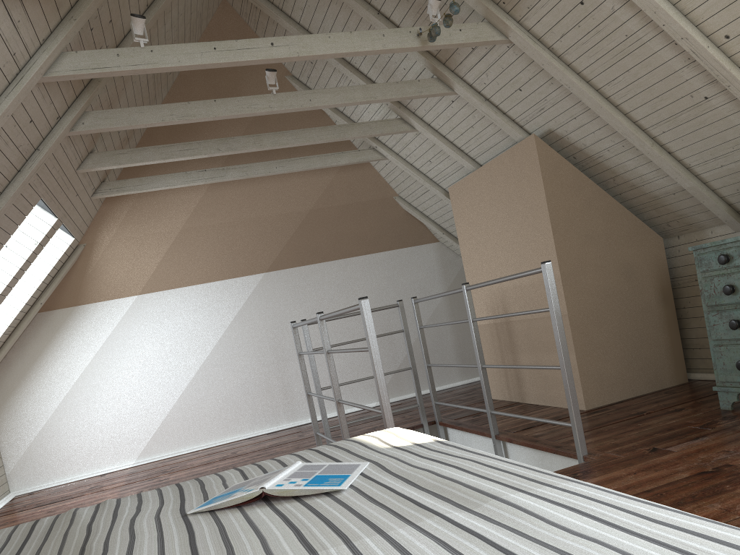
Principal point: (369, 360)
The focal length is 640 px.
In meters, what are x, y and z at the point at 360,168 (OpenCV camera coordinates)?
(-0.08, -1.50, 4.99)

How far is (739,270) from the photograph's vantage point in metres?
2.69

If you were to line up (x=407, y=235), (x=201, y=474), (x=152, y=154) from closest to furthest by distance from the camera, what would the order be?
(x=152, y=154)
(x=201, y=474)
(x=407, y=235)

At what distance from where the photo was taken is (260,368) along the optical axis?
522 cm

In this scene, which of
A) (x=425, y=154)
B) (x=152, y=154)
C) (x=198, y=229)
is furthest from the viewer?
(x=198, y=229)

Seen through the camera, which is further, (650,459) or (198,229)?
(198,229)

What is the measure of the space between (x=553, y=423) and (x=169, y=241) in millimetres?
3267

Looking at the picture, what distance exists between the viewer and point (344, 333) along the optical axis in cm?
543

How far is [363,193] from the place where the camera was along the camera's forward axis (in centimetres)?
512

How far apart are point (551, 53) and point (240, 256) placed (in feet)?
9.52

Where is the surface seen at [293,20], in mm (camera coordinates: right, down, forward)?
(-455, -2026, 3793)

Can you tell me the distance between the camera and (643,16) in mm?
2506

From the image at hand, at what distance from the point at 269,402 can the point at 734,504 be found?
3900 millimetres

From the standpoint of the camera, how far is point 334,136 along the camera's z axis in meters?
3.94

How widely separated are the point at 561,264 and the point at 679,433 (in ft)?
3.88

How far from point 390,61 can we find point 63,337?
3.11 metres

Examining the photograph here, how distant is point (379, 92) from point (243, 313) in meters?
2.34

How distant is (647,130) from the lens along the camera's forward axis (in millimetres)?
3053

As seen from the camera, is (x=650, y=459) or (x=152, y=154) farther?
(x=152, y=154)

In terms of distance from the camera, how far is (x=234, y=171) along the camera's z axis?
4.35 meters

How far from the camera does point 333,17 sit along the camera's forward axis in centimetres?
357

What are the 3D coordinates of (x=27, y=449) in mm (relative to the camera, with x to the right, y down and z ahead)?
(-2545, 667, 4727)

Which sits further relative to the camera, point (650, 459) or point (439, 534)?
point (650, 459)
